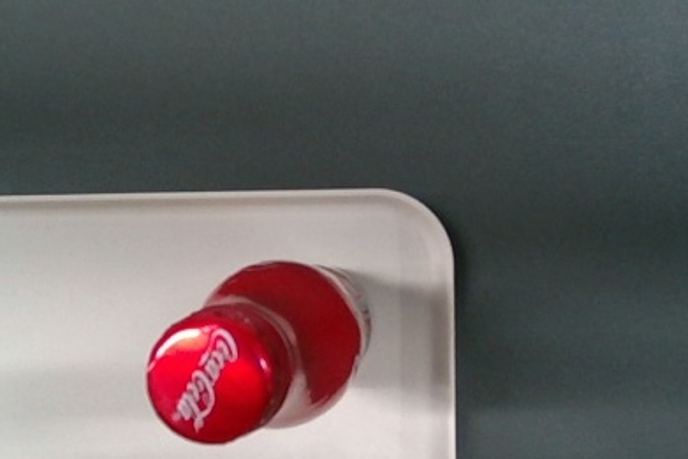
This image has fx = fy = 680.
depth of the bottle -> It's about 16.1 cm away.
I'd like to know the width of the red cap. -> I'd say 3.5 cm.
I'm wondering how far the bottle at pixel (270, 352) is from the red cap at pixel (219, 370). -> Somewhere around 1.3 cm.
